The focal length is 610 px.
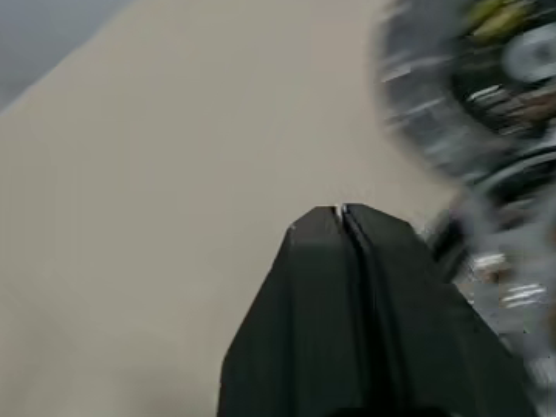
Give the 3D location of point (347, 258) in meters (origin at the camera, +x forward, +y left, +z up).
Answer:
(0.080, -0.009, -0.006)

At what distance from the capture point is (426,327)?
0.216ft

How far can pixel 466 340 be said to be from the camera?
6.6 centimetres

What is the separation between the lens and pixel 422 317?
0.067 meters

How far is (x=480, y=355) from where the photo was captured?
0.214ft

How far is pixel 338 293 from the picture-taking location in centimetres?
7.2

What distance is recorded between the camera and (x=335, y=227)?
0.301 ft

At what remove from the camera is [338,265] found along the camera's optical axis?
0.077 metres

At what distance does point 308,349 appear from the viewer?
64mm

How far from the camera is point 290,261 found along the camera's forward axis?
3.08 inches
